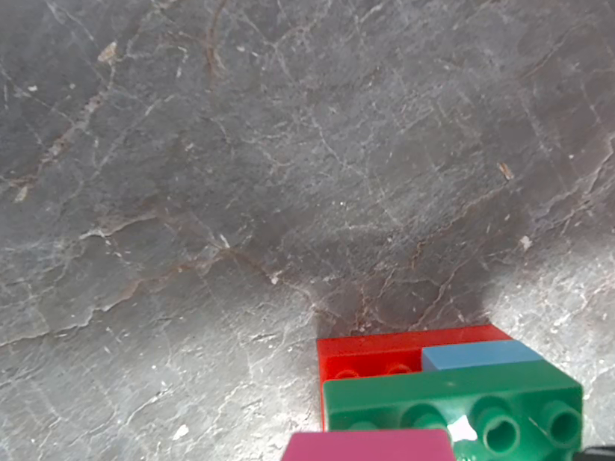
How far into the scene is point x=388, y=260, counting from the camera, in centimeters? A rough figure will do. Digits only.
17
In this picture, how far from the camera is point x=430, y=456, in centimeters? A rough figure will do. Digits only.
8
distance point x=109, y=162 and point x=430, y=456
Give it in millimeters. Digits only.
126
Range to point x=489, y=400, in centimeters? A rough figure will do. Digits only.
12
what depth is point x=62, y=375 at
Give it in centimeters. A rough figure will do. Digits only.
17
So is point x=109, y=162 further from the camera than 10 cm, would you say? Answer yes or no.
yes
